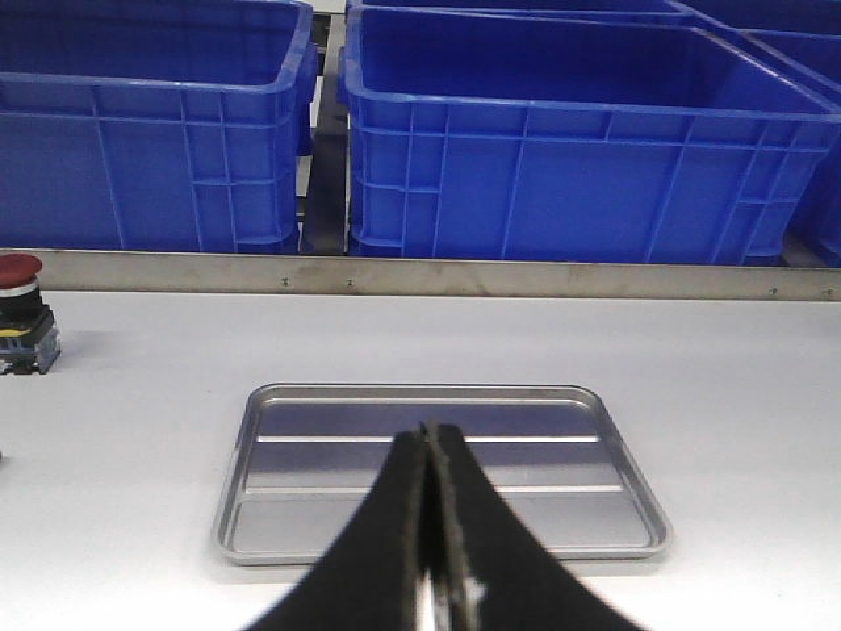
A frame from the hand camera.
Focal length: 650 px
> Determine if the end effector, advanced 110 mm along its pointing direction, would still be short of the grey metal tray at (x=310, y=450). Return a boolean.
true
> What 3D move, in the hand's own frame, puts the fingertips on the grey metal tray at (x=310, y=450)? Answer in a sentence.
Go 69 mm to the left, 151 mm down and 236 mm forward.
